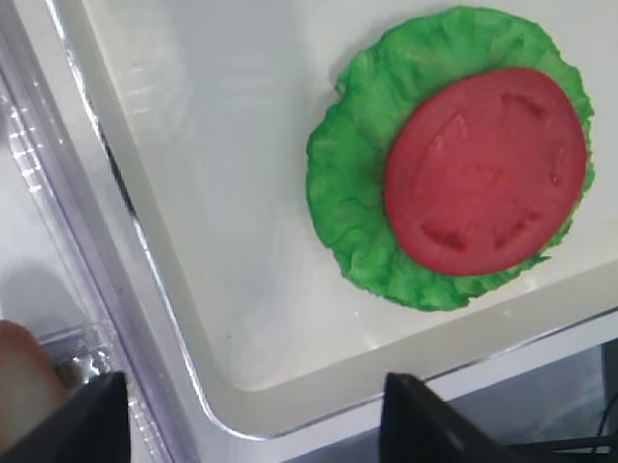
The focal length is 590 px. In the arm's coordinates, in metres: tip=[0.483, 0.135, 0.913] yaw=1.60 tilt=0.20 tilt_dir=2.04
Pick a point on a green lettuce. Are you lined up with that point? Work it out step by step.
Green lettuce: at (434, 50)
Spot straight below the gripper: (194, 240)
Gap right in the image ≈ 0.089 m
Gap up in the image ≈ 0.073 m
Image right, in the arm's axes = (cos(yaw), sin(yaw)) = (cos(1.60), sin(1.60)) = (-0.029, 1.000)
Image up, in the arm's axes = (-sin(yaw), cos(yaw)) = (-1.000, -0.029)
Move = gap right × image right + gap up × image up = 0.089 × (-0.029, 1.000) + 0.073 × (-1.000, -0.029) = (-0.076, 0.087) m
Goal = tip + move = (0.483, 0.135) + (-0.076, 0.087) = (0.407, 0.222) m
Distance to move = √((-0.076)² + 0.087²) = 0.116 m
Lined up (within 0.02 m)? 0.116 ≥ 0.02, so no
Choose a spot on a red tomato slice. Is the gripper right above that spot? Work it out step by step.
Red tomato slice: at (486, 170)
Spot straight below the gripper: (194, 240)
Gap right in the image ≈ 0.110 m
Gap up in the image ≈ 0.030 m
Image right, in the arm's axes = (cos(yaw), sin(yaw)) = (cos(1.60), sin(1.60)) = (-0.029, 1.000)
Image up, in the arm's axes = (-sin(yaw), cos(yaw)) = (-1.000, -0.029)
Move = gap right × image right + gap up × image up = 0.110 × (-0.029, 1.000) + 0.030 × (-1.000, -0.029) = (-0.033, 0.109) m
Goal = tip + move = (0.483, 0.135) + (-0.033, 0.109) = (0.450, 0.244) m
Distance to move = √((-0.033)² + 0.109²) = 0.114 m
Lined up (within 0.02 m)? 0.114 ≥ 0.02, so no
